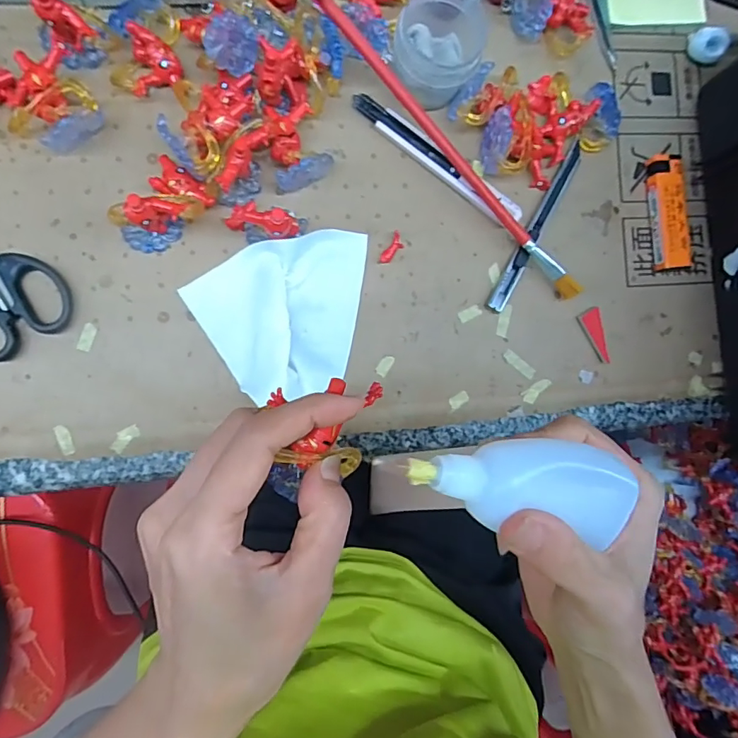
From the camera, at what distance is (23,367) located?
295 millimetres

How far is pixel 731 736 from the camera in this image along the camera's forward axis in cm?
55.5

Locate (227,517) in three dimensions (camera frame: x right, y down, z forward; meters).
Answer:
(-0.047, 0.049, 0.163)

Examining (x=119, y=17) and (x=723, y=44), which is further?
(x=723, y=44)

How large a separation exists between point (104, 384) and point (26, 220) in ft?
0.356

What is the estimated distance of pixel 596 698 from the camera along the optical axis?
9.26 inches

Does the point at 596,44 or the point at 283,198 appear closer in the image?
the point at 283,198

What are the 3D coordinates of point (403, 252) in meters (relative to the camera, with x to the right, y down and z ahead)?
(0.023, -0.078, 0.326)

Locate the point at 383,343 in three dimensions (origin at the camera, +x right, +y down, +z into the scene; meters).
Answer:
(0.010, -0.017, 0.323)

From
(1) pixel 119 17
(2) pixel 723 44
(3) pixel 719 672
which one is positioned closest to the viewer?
(1) pixel 119 17

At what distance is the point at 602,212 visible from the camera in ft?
1.149

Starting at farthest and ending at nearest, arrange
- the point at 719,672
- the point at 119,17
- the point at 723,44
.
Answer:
the point at 719,672
the point at 723,44
the point at 119,17

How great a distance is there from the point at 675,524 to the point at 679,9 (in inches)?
21.71

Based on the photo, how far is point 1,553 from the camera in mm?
521

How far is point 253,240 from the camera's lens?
0.305 m

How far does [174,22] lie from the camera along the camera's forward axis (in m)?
0.303

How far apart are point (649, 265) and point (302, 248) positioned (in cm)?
24.7

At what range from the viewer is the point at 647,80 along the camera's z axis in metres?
0.358

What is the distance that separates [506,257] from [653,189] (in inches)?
4.77

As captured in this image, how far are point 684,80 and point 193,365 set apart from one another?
1.342 ft

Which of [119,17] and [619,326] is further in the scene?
[619,326]

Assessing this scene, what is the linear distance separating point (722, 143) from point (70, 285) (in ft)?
1.416

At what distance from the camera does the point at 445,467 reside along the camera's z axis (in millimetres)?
176
